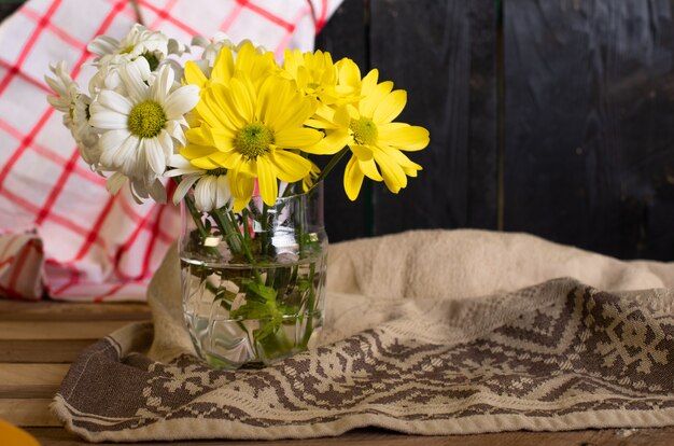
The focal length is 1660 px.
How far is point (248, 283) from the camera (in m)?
0.903
